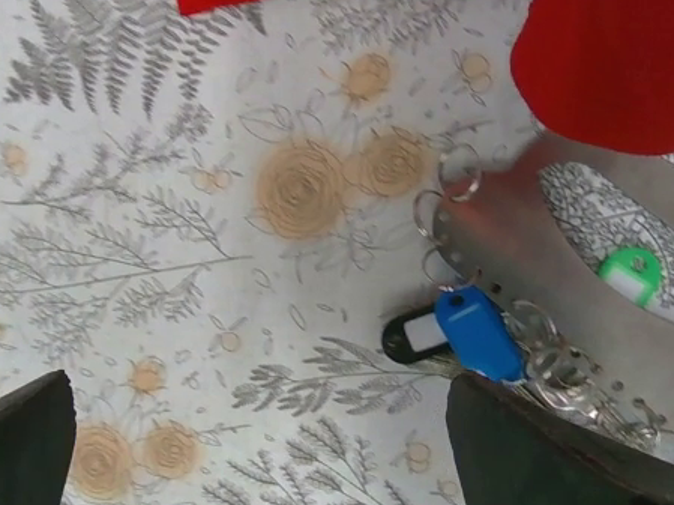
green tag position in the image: (x=631, y=272)
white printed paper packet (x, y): not in the image
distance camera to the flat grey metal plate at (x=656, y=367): 25.8 cm
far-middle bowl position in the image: not visible
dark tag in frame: true
